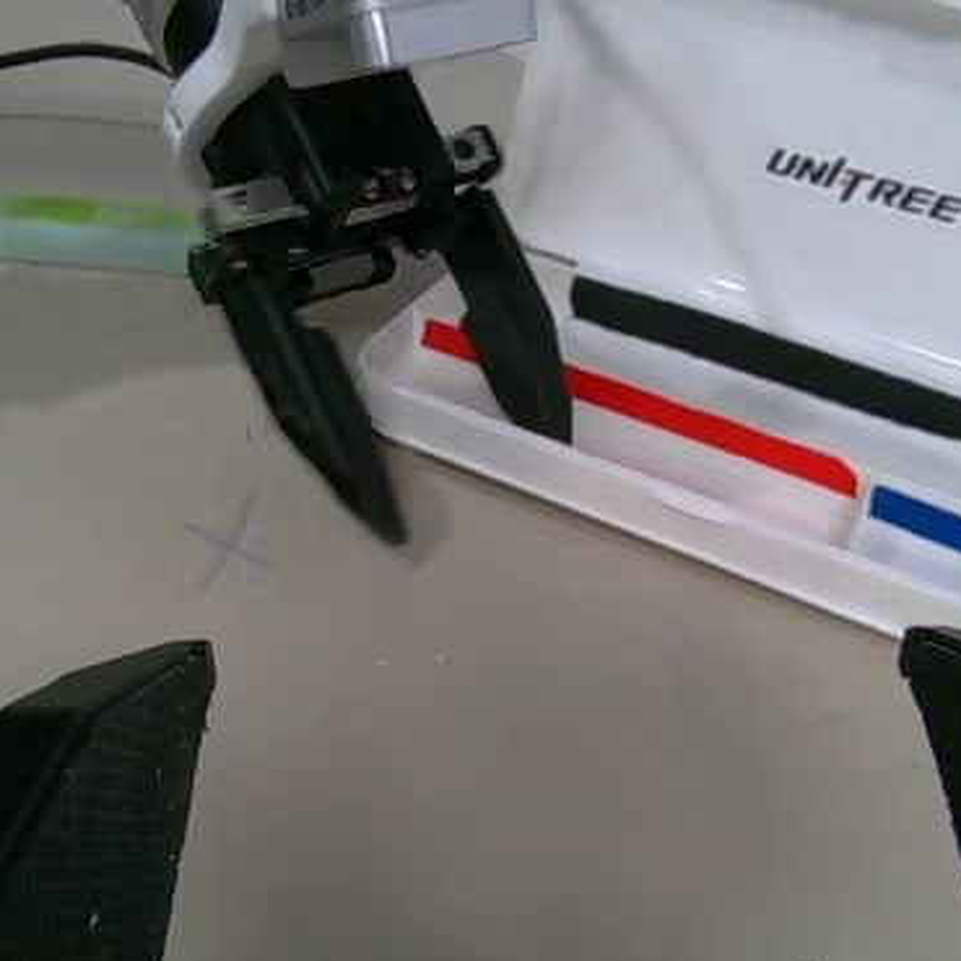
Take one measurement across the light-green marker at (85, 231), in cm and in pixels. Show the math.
Physical span ≈ 2.3 cm
Edges: (83, 266), (87, 198)
Span in the image = sqrt((87 - 83)^2 + (266 - 198)^2) = 68 px
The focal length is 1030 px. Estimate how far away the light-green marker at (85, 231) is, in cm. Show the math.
Depth = focal length * physical span / span in the image = 1030 * 2.3 / 68 = 34.8 cm
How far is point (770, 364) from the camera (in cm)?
31.1
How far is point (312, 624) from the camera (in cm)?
23.8
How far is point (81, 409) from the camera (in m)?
0.286
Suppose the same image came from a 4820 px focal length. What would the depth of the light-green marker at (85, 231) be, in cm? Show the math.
Depth = focal length * physical span / span in the image = 4820 * 2.3 / 68 = 163.0 cm
